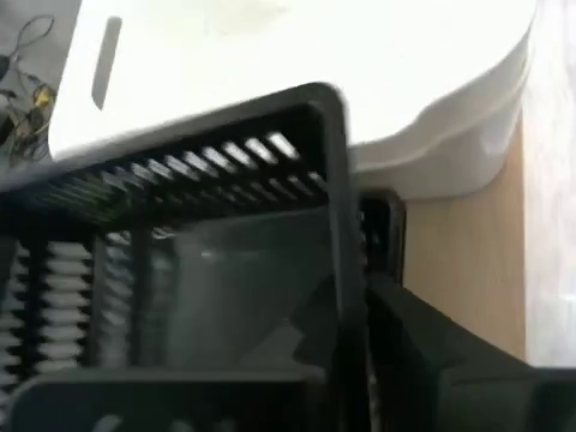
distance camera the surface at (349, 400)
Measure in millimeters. 76 mm
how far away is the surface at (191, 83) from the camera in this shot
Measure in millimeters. 271 mm
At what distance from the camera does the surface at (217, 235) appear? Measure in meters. 0.178 m
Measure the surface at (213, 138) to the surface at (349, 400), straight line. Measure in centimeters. 8.0 cm
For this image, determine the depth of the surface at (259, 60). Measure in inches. 11.3 in
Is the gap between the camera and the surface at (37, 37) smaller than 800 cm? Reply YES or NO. YES
